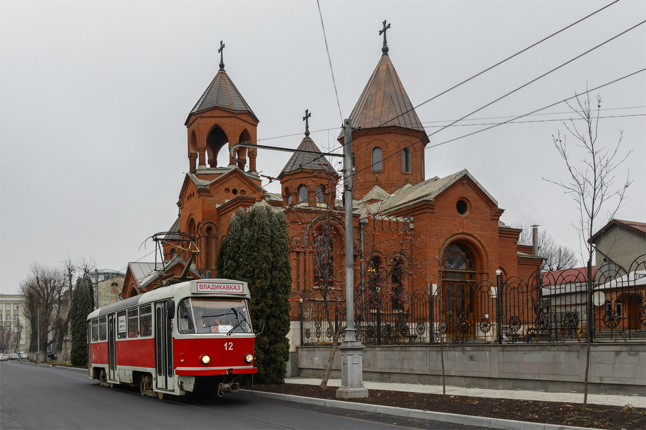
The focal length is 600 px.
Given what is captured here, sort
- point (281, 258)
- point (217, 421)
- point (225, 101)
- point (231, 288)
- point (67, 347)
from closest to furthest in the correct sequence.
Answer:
point (217, 421)
point (231, 288)
point (281, 258)
point (225, 101)
point (67, 347)

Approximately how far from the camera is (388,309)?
69.8 ft

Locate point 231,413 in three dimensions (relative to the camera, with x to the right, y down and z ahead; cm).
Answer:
(-182, 394, 1185)

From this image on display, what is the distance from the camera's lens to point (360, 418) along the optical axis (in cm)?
1084

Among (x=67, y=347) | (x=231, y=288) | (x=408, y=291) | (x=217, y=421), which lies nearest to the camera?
(x=217, y=421)

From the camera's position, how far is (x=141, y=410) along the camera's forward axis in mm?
12469

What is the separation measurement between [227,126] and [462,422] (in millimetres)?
25031

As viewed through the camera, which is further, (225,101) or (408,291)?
(225,101)

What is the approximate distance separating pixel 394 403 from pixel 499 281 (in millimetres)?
4802

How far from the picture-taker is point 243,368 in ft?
43.2

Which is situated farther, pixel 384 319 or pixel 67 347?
pixel 67 347

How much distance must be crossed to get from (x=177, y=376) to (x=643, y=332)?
32.6 ft

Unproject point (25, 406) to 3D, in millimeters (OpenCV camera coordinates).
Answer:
(-7074, 4543, 14180)

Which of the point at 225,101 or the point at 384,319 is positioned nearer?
the point at 384,319

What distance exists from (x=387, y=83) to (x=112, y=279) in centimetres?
3421

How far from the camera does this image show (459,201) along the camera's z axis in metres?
28.8

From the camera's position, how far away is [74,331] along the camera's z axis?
140 ft

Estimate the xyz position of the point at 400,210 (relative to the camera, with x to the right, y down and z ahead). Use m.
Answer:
(3.74, -0.19, 28.75)

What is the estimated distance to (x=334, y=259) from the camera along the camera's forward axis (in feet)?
88.1

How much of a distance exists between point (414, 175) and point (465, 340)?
19.7m

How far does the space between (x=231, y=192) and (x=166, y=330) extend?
18051mm

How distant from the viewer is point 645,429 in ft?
26.2

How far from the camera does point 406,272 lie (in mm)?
23953
